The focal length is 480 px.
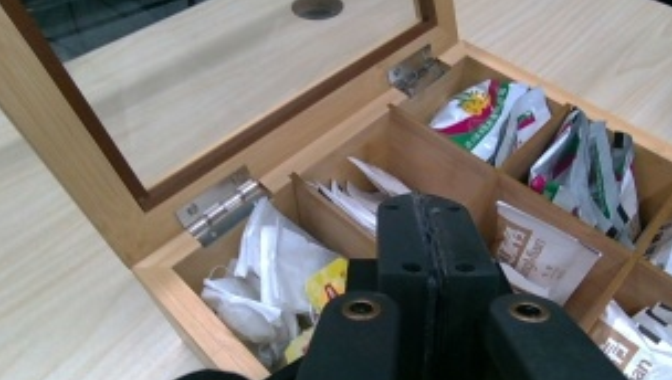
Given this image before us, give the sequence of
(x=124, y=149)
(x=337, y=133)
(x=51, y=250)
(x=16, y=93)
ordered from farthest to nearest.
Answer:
(x=51, y=250) > (x=337, y=133) > (x=124, y=149) > (x=16, y=93)

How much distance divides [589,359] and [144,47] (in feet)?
0.62

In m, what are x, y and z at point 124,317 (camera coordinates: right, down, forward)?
(-0.115, 0.070, 0.271)

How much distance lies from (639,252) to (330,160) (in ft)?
0.48

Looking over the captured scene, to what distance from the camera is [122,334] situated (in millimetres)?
264

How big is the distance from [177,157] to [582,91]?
0.32m

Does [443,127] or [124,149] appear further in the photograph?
[443,127]

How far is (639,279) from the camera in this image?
0.633 feet

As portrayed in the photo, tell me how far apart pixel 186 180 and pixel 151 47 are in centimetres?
5.4

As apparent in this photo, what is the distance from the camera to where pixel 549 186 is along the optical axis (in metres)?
0.22

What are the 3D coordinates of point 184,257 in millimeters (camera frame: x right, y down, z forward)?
(-62, 28, 205)

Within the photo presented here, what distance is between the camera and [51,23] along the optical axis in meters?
0.17

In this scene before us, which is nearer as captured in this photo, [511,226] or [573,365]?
[573,365]

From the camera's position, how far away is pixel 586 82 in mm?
384

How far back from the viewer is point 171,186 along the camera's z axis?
208 millimetres

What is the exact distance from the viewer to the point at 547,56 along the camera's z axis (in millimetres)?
409

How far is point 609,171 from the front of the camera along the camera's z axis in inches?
8.47

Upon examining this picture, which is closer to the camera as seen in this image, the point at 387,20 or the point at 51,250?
the point at 387,20

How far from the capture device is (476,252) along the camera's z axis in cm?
8.8

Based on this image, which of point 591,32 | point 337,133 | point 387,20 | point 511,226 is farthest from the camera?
point 591,32

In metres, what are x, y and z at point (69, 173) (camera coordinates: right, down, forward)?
(-0.096, -0.006, 0.183)

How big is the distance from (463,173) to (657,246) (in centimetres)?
10.4
